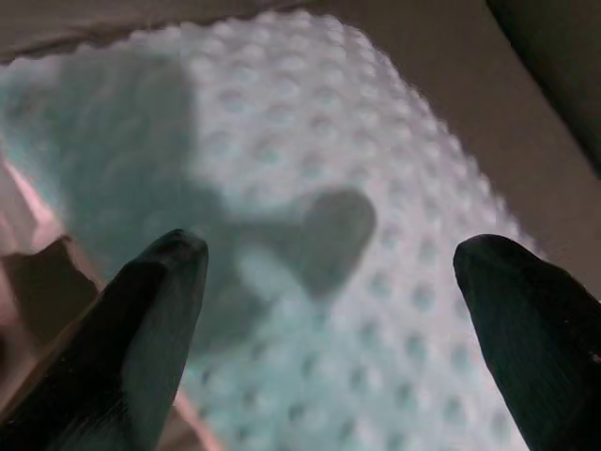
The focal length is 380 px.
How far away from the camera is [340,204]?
144 millimetres

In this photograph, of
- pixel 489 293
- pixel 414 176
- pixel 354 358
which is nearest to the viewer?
pixel 489 293

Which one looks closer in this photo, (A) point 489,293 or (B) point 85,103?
(A) point 489,293

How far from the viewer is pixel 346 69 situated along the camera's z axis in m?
0.184

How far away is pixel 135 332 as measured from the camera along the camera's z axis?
6.4cm

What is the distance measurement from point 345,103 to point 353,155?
3.1 centimetres

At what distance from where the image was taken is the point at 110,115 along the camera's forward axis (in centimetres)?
15.0

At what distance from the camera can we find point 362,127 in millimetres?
171

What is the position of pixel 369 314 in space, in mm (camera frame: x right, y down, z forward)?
(25, 33, 140)

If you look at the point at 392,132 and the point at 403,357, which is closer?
the point at 403,357

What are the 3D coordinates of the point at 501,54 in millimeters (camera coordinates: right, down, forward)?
(241, -204, 461)

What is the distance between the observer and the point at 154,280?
73 millimetres

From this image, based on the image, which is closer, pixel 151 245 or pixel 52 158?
pixel 151 245

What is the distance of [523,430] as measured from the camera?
7.7 cm

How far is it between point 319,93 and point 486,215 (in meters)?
0.096

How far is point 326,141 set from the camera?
0.508 ft

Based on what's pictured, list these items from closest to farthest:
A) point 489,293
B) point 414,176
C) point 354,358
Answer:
1. point 489,293
2. point 354,358
3. point 414,176

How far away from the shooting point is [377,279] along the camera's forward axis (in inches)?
5.67

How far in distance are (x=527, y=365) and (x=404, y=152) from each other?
112 millimetres

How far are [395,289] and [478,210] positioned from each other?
65 millimetres

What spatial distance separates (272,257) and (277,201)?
0.068 ft

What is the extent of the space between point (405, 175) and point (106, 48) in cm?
14.1

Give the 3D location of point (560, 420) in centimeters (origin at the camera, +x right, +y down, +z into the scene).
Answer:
(4.5, 3.4, 6.8)
